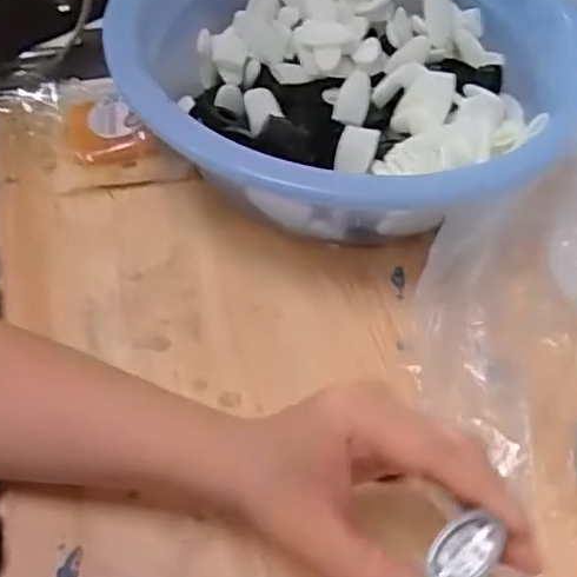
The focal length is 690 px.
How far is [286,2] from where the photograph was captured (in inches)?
23.89

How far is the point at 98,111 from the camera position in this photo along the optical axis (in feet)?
1.737

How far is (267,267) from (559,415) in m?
0.216

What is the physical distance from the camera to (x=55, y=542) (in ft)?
1.243

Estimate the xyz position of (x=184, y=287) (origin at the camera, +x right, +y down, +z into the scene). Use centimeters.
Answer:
(-7.1, -0.1, 48.3)

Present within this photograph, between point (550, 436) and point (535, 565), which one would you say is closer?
point (535, 565)

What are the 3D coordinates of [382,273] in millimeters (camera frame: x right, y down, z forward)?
(67, -11, 491)

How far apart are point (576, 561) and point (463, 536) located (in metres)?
0.156

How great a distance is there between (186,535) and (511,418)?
0.195 metres

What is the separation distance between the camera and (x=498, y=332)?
1.440 ft

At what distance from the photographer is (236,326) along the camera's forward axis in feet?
1.514

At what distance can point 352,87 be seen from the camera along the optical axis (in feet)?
1.907

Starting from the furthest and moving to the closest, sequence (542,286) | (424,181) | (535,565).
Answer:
(542,286), (424,181), (535,565)

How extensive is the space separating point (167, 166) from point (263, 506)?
319 mm

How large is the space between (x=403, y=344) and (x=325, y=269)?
0.265ft

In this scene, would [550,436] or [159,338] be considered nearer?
[550,436]

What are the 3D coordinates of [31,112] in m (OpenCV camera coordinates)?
(-0.212, -0.146, 0.582)

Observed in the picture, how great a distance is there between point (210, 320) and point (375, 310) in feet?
0.366

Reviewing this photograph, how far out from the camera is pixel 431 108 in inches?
20.91

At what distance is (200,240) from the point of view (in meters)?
0.508

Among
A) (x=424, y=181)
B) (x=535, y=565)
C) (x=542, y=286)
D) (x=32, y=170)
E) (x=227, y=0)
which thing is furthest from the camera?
(x=227, y=0)

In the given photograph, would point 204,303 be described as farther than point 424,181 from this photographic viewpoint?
Yes

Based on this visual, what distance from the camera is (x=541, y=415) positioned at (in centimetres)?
40.7
